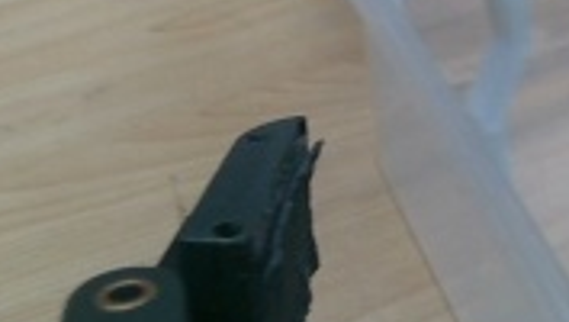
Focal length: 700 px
The front-to-back separation from the spot at pixel column 413, row 246 back to the spot at pixel column 53, row 178 is 4.0 centimetres.
The front-to-back separation from the spot at pixel column 541, row 175 back to the spot at pixel column 464, row 49 is 4.0 centimetres.
Between the spot at pixel column 303, row 85 and the spot at pixel column 445, row 262, the lens is nearest to the spot at pixel column 445, row 262.
The range from the camera to the spot at pixel column 242, row 66 is 29.9 centimetres.
A string stretched from the spot at pixel column 53, row 178 to the spot at pixel column 413, row 246 would measure 13.9 centimetres.
